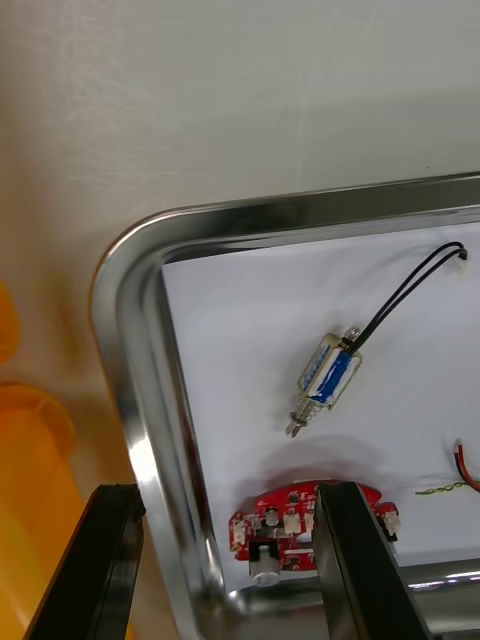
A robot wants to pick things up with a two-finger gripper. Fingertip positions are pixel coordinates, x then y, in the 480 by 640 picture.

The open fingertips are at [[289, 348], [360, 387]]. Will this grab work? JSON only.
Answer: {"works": true}

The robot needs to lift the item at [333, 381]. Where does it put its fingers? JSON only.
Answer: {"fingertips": [[286, 354], [357, 390]]}

